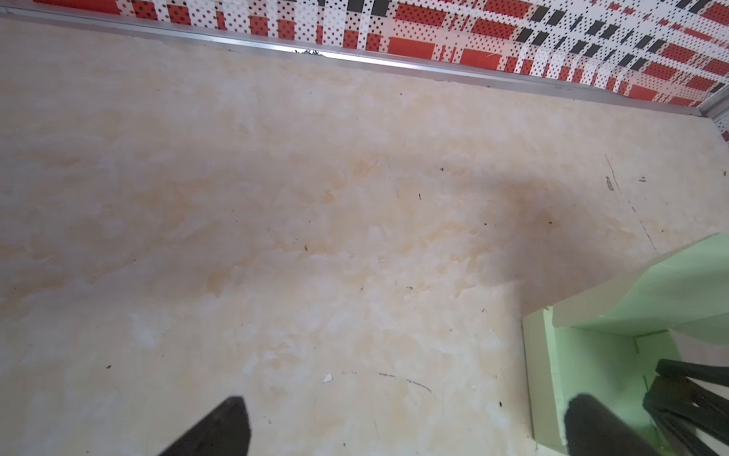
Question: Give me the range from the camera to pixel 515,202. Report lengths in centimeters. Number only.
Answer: 37.5

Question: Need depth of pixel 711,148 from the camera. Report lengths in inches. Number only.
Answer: 20.7

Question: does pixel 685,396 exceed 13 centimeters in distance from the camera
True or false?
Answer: True

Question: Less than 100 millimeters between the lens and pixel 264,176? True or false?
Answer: False

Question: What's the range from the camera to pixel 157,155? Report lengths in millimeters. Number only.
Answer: 309

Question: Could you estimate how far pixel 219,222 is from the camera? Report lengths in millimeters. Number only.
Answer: 296

